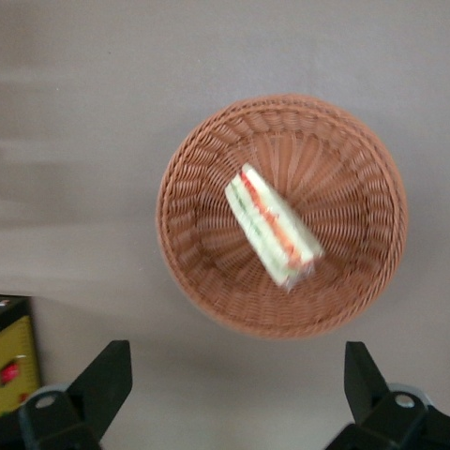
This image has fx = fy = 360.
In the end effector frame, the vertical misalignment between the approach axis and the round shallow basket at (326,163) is 85 mm up.
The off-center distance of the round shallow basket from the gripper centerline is 86 mm to the right.
